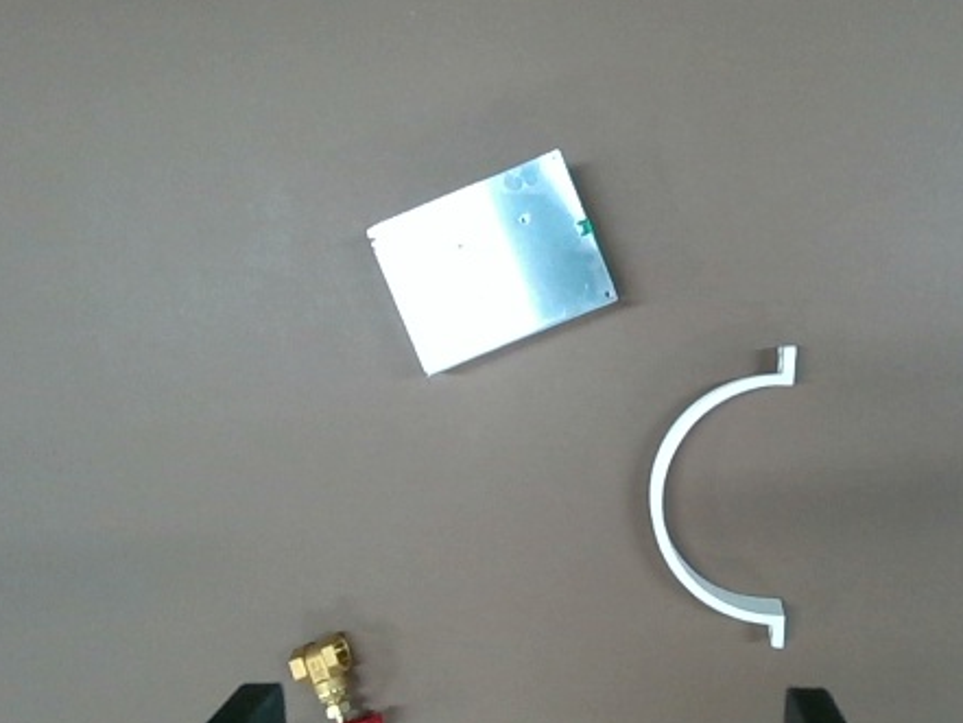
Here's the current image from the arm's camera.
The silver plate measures 13 cm across.
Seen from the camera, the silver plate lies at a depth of 52 cm.
